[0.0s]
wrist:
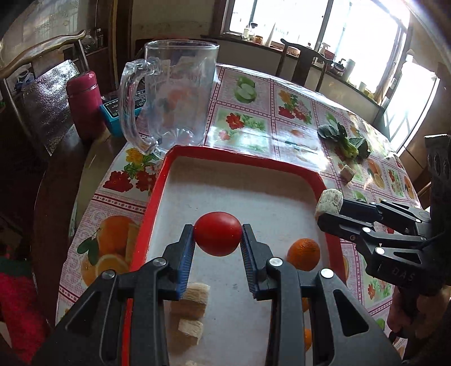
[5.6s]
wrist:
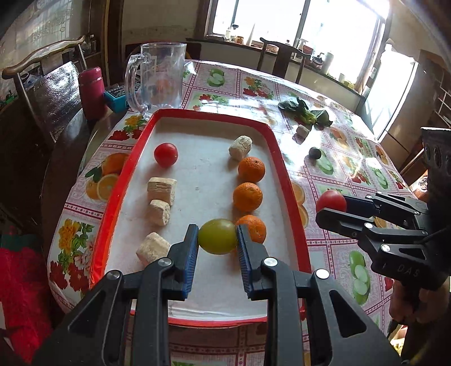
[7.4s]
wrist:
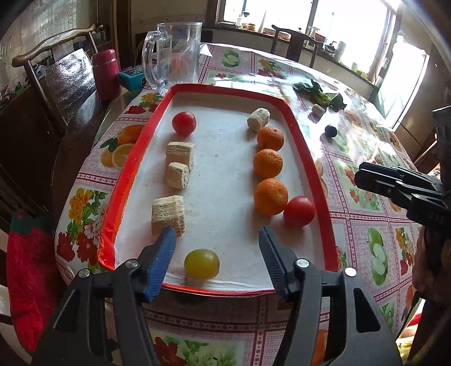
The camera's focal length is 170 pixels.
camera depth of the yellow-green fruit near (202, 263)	117 millimeters
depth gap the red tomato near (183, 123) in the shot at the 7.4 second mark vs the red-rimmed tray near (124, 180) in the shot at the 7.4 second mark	58 millimeters
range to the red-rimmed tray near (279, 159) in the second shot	248 millimeters
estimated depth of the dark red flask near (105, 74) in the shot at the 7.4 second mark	288 millimeters
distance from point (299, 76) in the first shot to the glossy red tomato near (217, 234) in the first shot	1482 millimeters
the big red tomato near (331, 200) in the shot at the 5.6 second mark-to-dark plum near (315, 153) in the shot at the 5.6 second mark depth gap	170 millimeters
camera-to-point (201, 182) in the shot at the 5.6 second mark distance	225 millimeters
